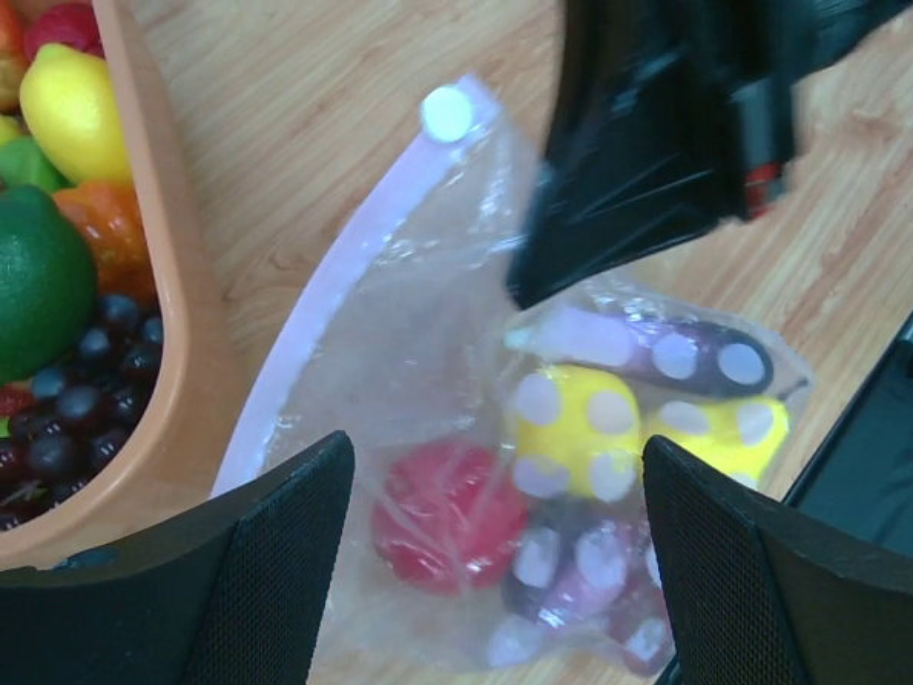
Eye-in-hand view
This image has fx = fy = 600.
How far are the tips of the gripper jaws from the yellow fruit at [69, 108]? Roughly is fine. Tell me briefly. 325 mm in a straight line.
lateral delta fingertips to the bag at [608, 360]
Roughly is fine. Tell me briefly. About 55 mm to the right, I think.
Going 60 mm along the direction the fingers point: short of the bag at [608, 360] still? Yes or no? yes
